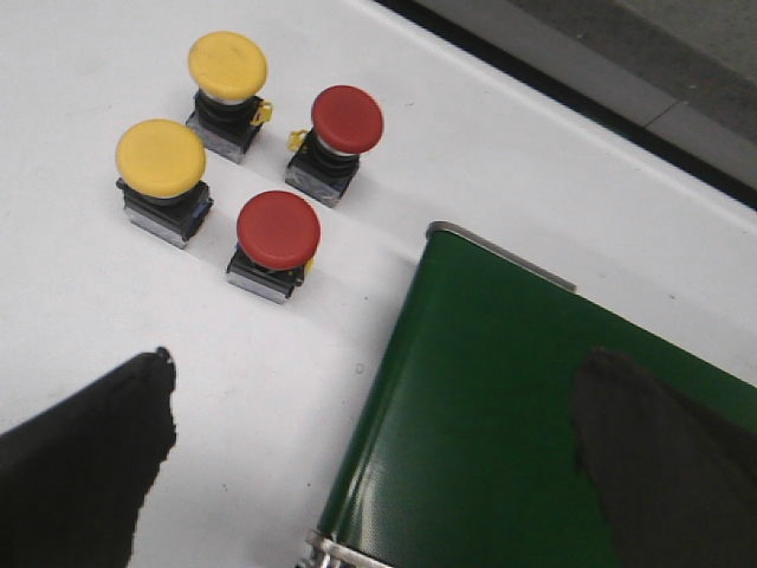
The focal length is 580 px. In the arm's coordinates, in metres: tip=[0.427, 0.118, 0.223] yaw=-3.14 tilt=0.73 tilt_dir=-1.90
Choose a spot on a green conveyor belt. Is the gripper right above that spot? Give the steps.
Green conveyor belt: pixel (522, 402)
Where the gripper would land: (253, 442)
Offset right in the picture ≈ 0.116 m
Offset up in the picture ≈ 0.021 m
Picture right, in the arm's axes = (cos(yaw), sin(yaw)) = (cos(-3.14), sin(-3.14)) = (-1.000, -0.002)
Picture up, in the arm's axes = (-sin(yaw), cos(yaw)) = (0.002, -1.000)
Move = offset right * picture right + offset up * picture up = 0.116 * (-1.000, -0.002) + 0.021 * (0.002, -1.000) = (-0.116, -0.021) m
New position = tip + move = (0.427, 0.118) + (-0.116, -0.021) = (0.311, 0.097) m
Distance to move = sqrt((-0.116)^2 + (-0.021)^2) = 0.118 m
Lined up (within 0.02 m)? 0.118 >= 0.02, so no
